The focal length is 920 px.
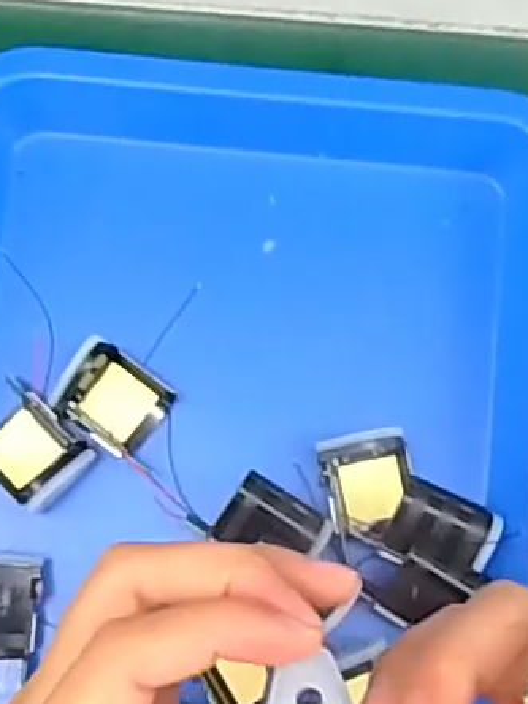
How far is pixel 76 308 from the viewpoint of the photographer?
1.256ft

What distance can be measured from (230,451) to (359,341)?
0.244ft

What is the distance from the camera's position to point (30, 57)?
1.321 feet

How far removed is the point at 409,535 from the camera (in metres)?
0.363

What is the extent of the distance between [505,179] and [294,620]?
0.279m

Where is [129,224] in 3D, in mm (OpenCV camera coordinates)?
(-59, -55, 402)

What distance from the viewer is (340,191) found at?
0.416 meters

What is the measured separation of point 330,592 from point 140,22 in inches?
12.00

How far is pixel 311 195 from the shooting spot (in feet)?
1.361

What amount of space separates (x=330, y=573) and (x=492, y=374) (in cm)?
20.5

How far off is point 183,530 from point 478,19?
26.7 centimetres

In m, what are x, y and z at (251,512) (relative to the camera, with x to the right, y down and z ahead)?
(-0.005, 0.063, 0.359)

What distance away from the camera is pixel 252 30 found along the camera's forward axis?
0.430 m

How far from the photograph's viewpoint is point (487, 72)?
1.438 feet

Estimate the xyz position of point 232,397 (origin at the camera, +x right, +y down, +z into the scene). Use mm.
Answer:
(-14, 20, 395)

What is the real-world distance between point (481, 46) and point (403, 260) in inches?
4.23

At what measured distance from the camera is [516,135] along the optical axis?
1.320 ft

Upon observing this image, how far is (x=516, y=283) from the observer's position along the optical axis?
0.402 m
